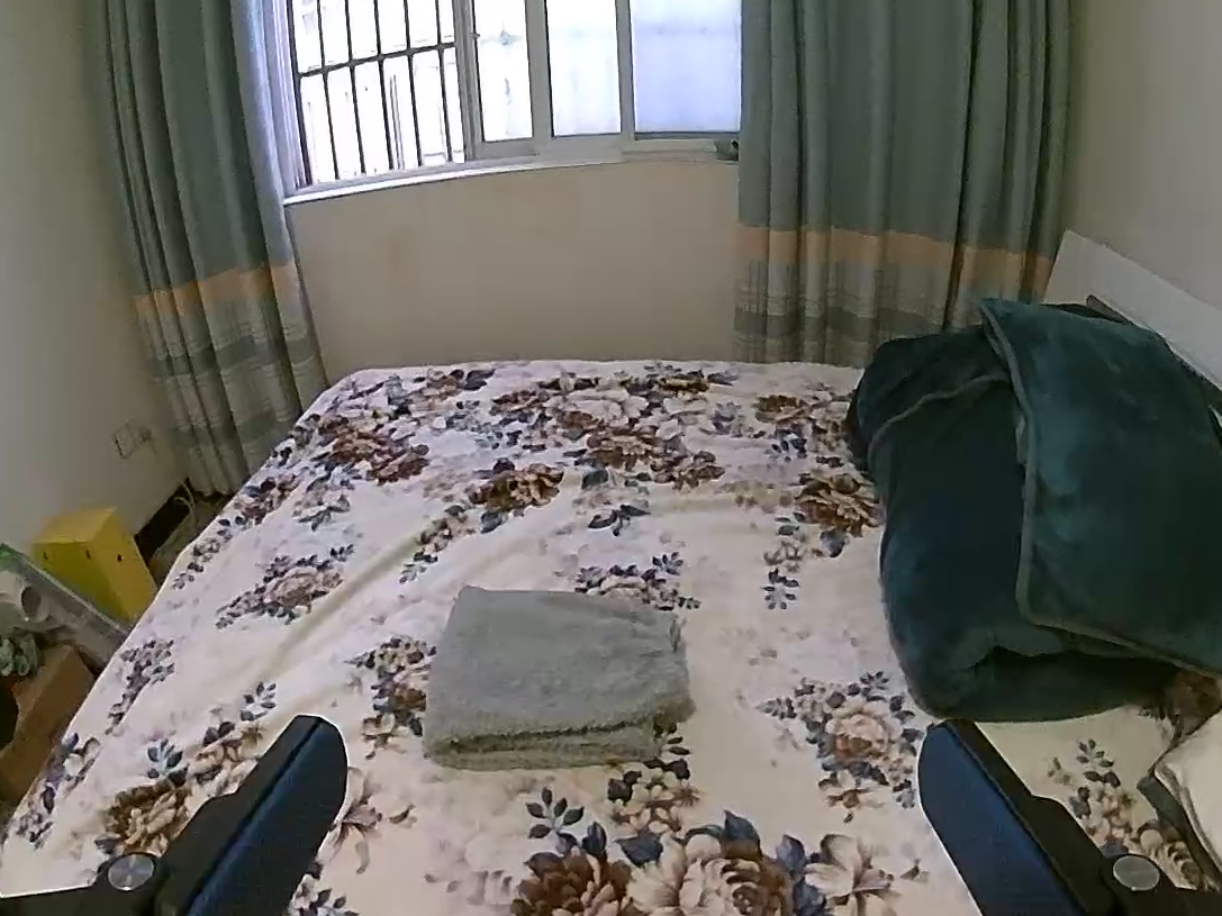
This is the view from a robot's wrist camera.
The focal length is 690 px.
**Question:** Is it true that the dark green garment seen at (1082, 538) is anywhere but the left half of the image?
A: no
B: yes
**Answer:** B

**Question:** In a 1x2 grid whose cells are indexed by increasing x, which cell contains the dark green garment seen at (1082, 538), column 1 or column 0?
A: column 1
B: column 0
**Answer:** A

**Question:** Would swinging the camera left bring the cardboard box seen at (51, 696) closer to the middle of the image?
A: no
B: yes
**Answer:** B

